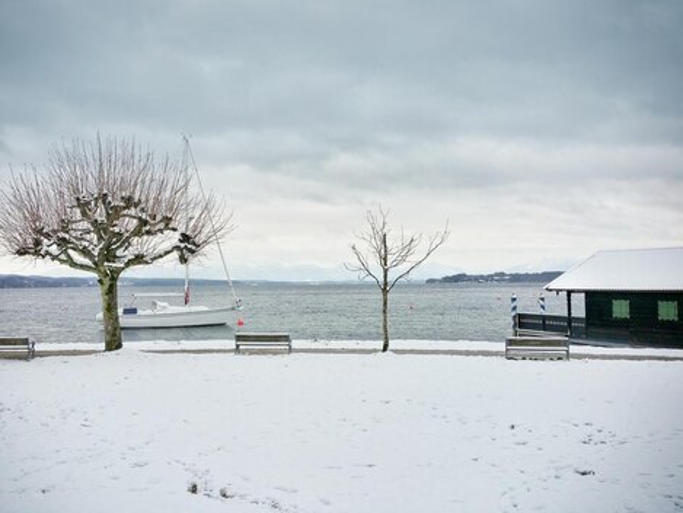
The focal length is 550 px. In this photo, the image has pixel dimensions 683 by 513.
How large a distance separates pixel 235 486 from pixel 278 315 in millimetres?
64475

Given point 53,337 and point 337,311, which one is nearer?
point 53,337

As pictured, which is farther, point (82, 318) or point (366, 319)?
point (82, 318)

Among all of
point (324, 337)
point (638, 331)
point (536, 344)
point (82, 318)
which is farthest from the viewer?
point (82, 318)

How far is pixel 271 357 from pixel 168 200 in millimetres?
7381

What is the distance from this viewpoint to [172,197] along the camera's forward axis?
68.3 feet

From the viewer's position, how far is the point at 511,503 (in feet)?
24.4

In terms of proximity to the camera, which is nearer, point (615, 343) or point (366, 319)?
point (615, 343)

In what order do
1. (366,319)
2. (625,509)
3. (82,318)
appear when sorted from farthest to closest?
(82,318)
(366,319)
(625,509)

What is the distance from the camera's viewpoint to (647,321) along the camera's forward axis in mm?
28255

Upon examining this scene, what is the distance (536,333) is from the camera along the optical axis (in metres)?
31.4

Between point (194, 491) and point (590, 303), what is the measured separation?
1116 inches

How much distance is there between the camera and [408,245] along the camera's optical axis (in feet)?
78.9

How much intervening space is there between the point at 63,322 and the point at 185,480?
216 ft

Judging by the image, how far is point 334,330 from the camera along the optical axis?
47.5 meters

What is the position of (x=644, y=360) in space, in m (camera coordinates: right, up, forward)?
(9.81, -3.38, 18.45)

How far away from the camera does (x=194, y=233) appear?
71.9 ft

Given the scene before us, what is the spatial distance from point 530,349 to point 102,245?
1542cm

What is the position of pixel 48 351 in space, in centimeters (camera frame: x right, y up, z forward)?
(-1087, -354, 1999)

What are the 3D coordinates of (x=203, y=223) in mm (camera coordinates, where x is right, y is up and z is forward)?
(-5633, 1331, 22186)

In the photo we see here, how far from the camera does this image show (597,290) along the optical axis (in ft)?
97.9

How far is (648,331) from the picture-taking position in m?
28.0

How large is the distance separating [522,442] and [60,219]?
56.4 feet
